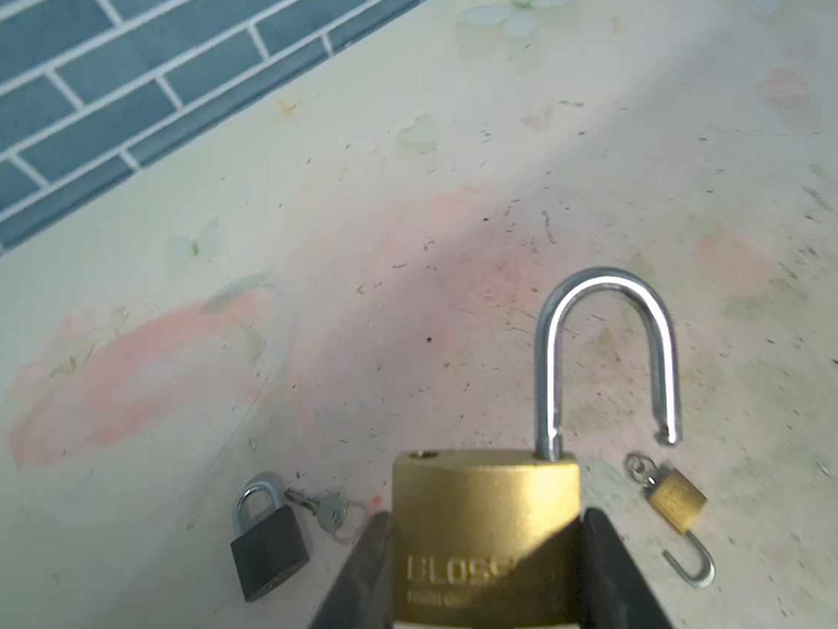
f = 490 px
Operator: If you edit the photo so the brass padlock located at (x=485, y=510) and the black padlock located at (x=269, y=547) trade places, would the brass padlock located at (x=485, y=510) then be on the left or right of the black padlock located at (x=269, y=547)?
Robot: left
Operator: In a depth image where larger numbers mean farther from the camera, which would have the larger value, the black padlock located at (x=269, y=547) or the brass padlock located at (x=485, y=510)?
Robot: the black padlock
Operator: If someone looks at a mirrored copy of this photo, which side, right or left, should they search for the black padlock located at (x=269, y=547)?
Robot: right
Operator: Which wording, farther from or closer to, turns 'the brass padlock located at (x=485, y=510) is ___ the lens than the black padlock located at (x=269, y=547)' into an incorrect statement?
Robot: farther from
